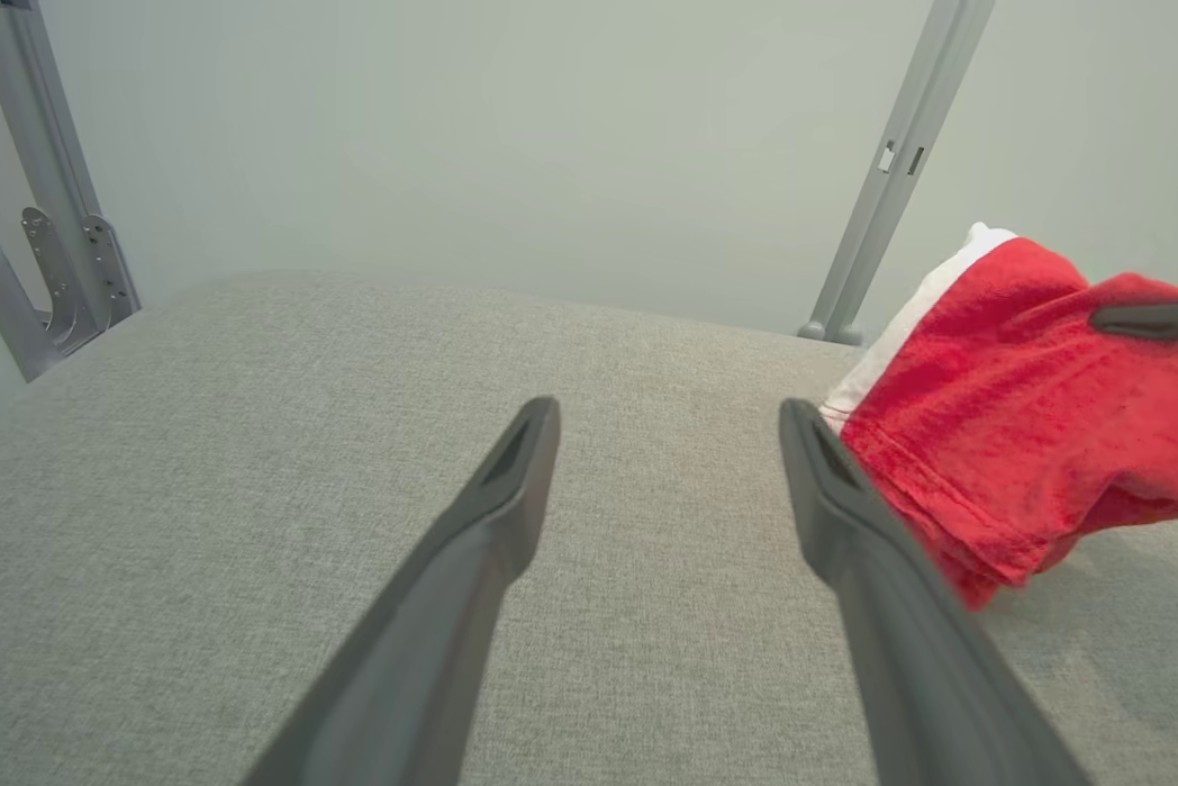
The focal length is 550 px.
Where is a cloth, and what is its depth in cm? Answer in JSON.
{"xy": [1043, 431], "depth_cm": 22.3}
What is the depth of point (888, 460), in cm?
27.9
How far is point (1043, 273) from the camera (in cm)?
25.1
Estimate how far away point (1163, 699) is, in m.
0.238
